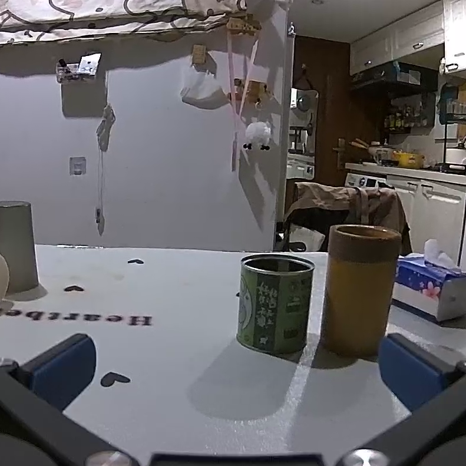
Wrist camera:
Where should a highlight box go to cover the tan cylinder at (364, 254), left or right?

right

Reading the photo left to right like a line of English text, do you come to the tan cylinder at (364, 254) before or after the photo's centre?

after

